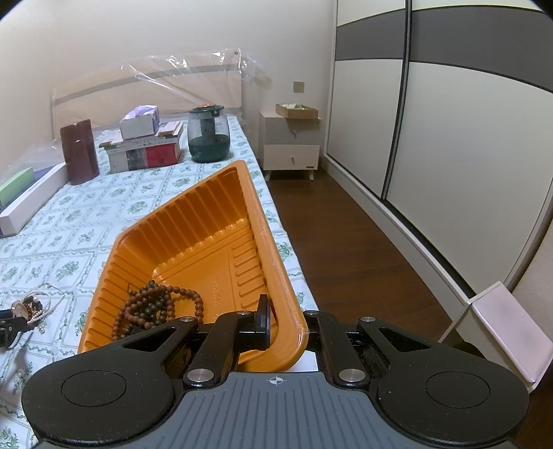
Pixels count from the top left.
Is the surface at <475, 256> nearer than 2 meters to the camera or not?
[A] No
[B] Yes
[B]
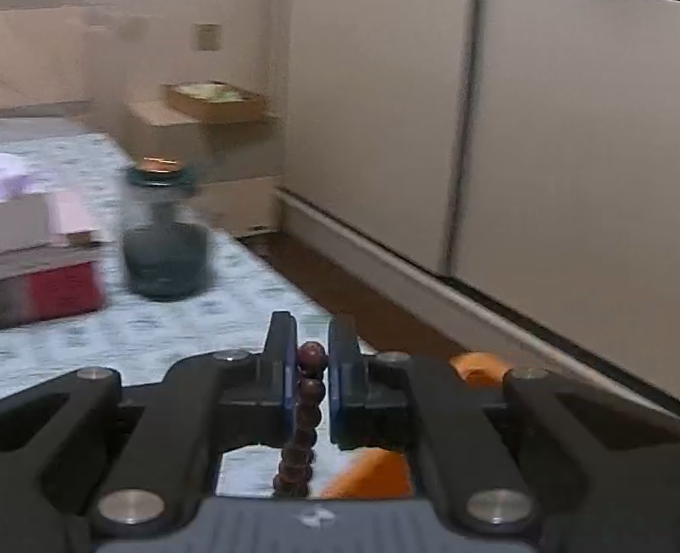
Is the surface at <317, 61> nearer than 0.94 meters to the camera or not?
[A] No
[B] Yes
[A]
